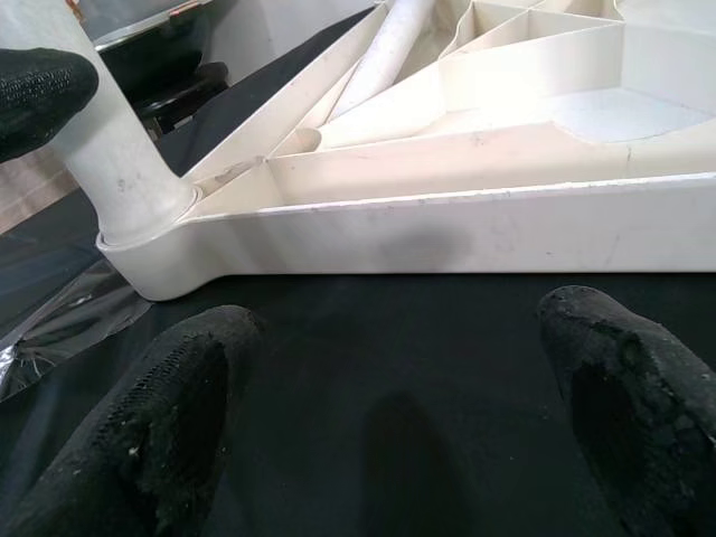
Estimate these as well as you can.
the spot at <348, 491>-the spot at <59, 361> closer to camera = spot at <348, 491>
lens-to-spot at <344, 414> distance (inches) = 6.0
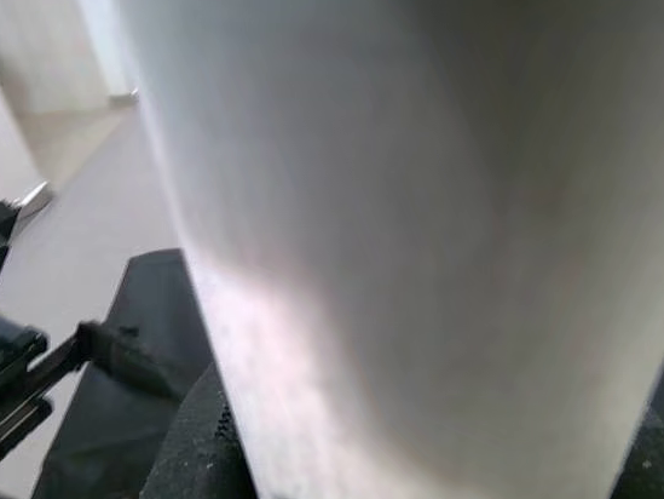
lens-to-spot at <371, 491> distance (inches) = 2.6
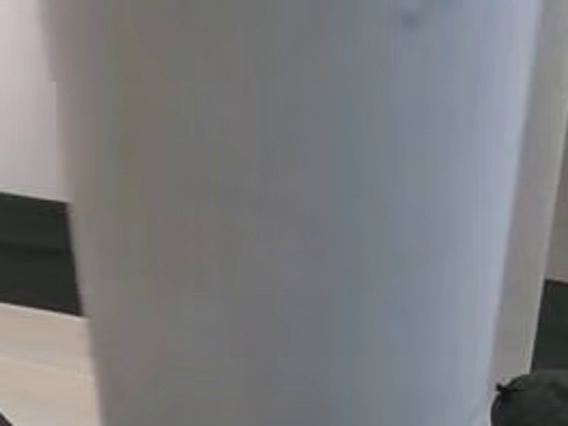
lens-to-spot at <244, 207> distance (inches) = 2.5
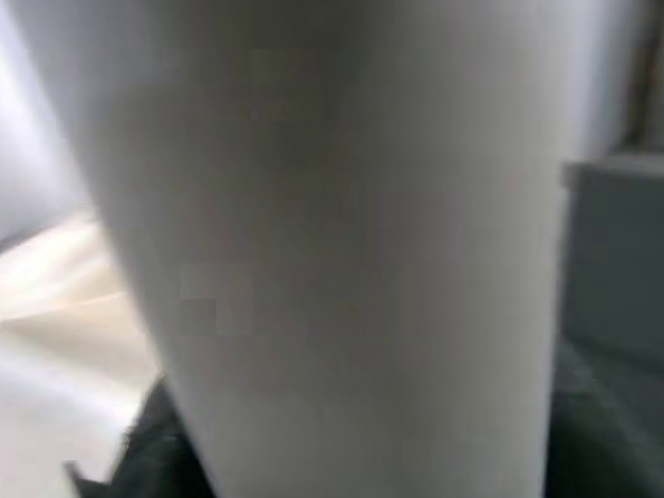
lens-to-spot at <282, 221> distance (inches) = 1.9
